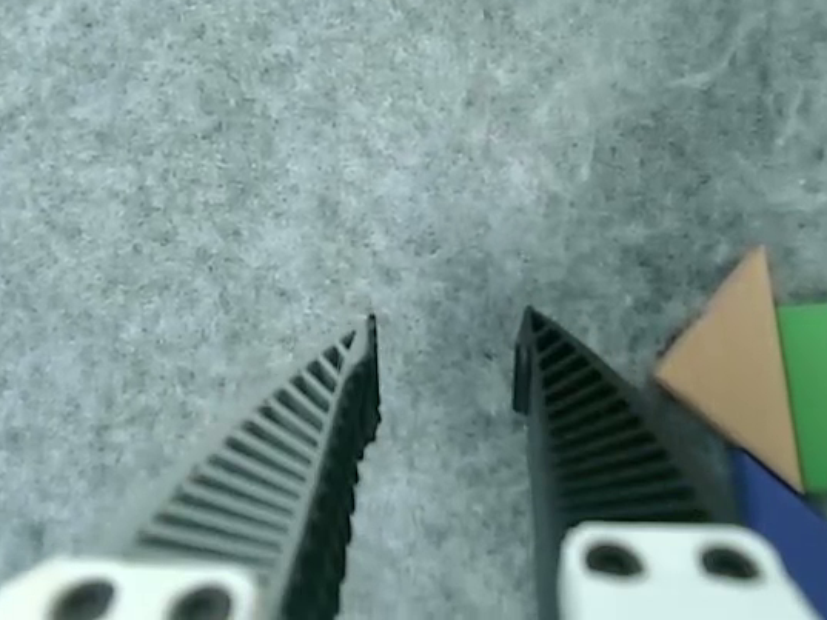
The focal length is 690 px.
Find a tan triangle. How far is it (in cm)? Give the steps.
Pixel: (724, 366)
Edge pixels: (666, 387), (783, 368)
Apparent size = √((783 - 666)² + (387 - 368)²) = 119 px
Actual size ≈ 2.3 cm
Depth = focal length × actual size / apparent size = 690 × 2.3 / 119 = 13.3 cm
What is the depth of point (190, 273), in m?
0.164
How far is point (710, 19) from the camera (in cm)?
16.1
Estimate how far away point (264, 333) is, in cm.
15.9
